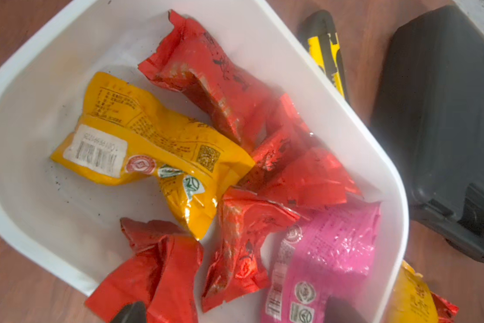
Question: Which of the two, the pink sachet at (x=323, y=259) or the red sachet at (x=251, y=218), is farther from the gripper's fingertips right now?
Answer: the pink sachet

Question: Tell me the name of whichever is closer to the gripper's fingertips, the yellow sachet at (x=132, y=140) or the red tea bag at (x=190, y=67).
Answer: the yellow sachet

